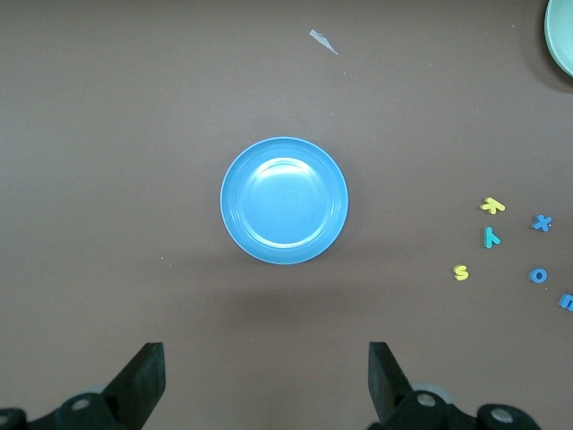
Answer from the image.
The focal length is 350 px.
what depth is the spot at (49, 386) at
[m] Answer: 0.592 m
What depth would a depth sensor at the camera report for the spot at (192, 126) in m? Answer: 0.547 m
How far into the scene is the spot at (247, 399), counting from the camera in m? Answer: 0.596 m
